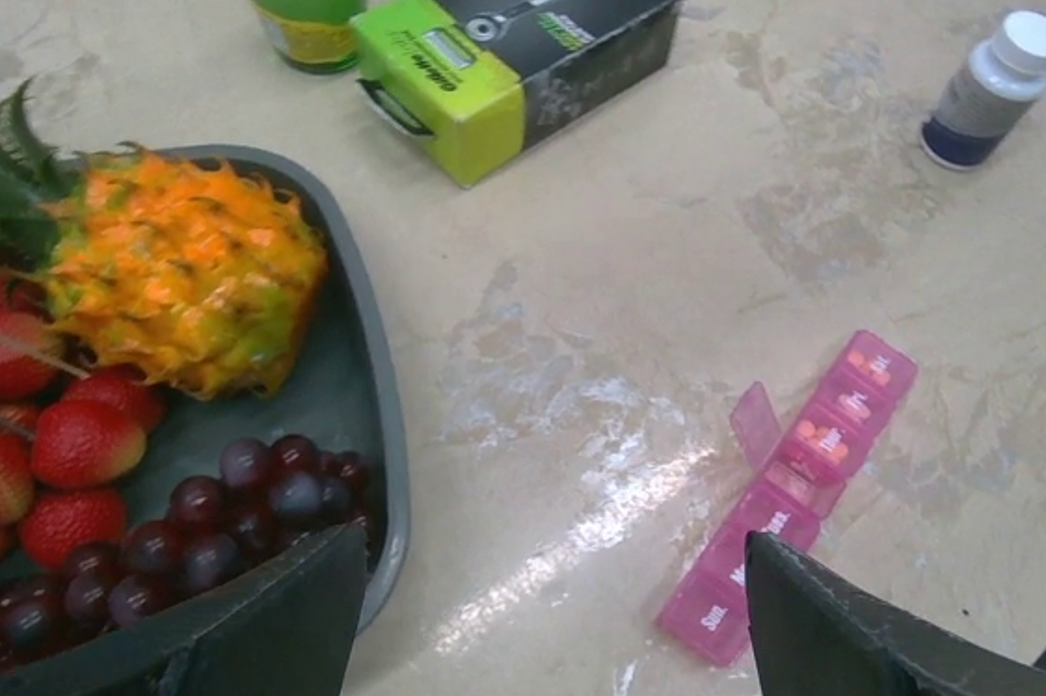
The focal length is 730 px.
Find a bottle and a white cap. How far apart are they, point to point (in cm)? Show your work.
Bottle: pixel (1004, 77), depth ≈ 43.0 cm
White cap: pixel (1030, 41), depth ≈ 41.7 cm
Gap in the image plane ≈ 1.6 cm
Depth gap = 43.0 - 41.7 = 1.3 cm
Distance = sqrt(gap in the image plane^2 + depth gap^2) = sqrt(1.6^2 + 1.3^2) = 2.1 cm
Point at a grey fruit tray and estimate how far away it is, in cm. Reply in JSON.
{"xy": [339, 399], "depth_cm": 36.2}
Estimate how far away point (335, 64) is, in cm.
44.8
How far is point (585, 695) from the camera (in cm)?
32.5
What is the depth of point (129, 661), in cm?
8.0
